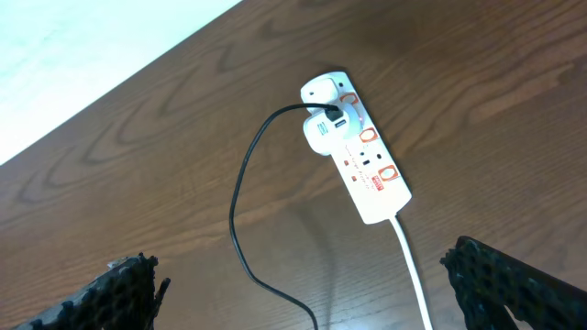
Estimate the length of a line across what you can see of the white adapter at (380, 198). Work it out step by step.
Physical size ≈ 6.6 cm
Edge pixels: (359, 211), (406, 185)
Size in the image = √((406 − 359)² + (211 − 185)²) = 54 px
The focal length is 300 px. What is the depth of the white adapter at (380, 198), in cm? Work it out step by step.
Depth = focal length × physical size / size in the image = 300 × 6.6 / 54 = 36.7 cm
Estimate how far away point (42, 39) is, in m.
0.434
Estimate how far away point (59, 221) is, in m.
0.576
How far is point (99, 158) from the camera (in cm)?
56.2
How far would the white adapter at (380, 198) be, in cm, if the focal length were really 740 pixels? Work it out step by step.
Depth = focal length × physical size / size in the image = 740 × 6.6 / 54 = 90.4 cm
